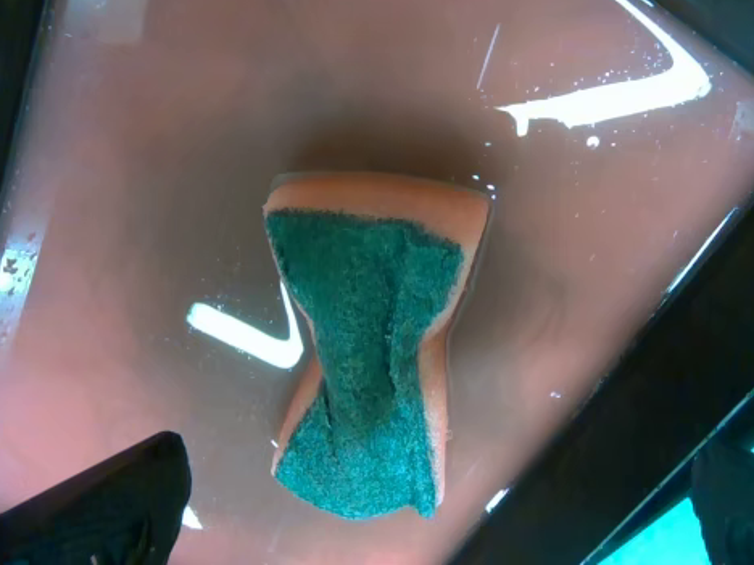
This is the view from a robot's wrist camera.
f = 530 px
- gripper line to the sponge, vertical (wrist cam) (m): up by 0.03
- the sponge camera range (m): 0.12
- the sponge lateral side: left
